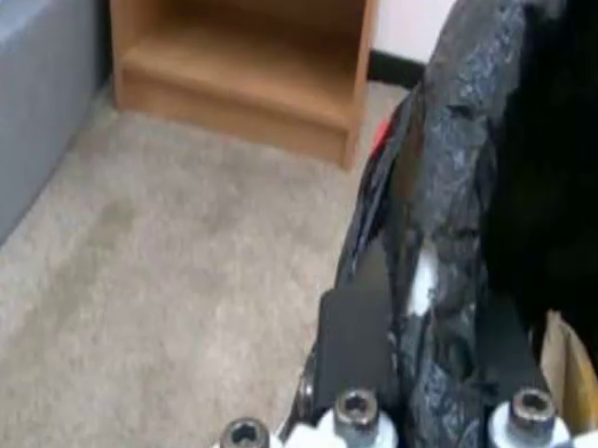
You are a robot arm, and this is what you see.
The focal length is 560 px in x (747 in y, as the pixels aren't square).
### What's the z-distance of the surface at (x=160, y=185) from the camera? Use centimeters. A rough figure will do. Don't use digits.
eighty-four centimetres

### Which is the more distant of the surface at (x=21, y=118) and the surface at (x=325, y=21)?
the surface at (x=325, y=21)

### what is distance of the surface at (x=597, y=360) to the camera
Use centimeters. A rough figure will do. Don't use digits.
twenty-six centimetres

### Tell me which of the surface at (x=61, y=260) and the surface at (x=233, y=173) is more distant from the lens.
the surface at (x=233, y=173)

